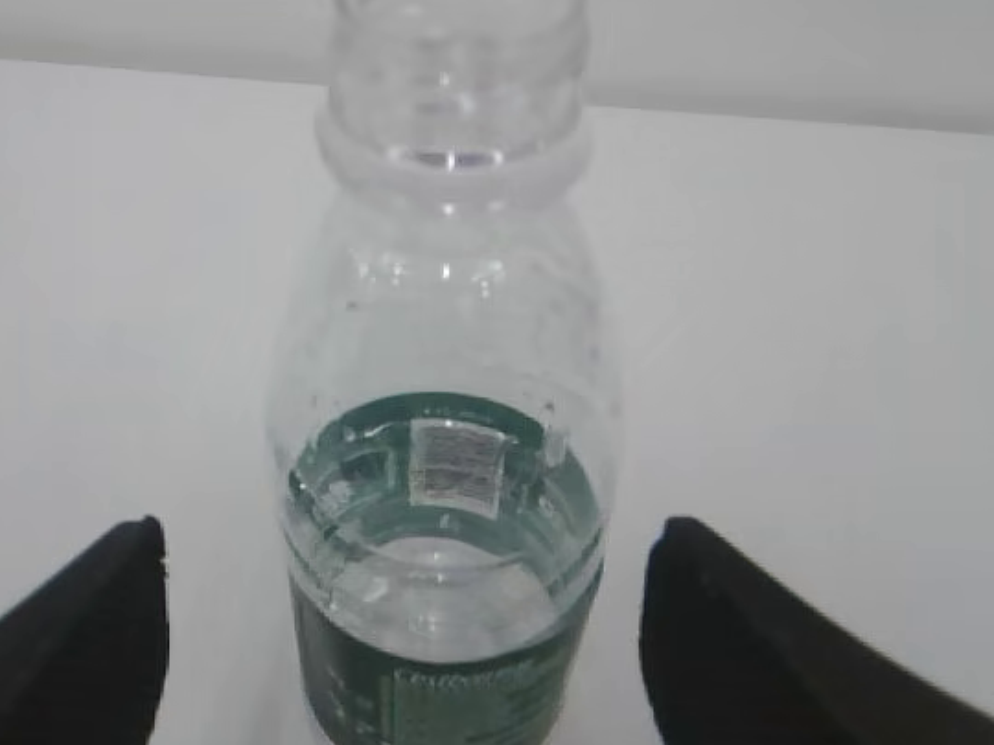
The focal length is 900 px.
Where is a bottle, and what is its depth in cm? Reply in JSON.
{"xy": [424, 372], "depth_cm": 29.9}
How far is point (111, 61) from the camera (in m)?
0.462
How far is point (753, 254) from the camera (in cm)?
34.4
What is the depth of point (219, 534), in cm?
25.6
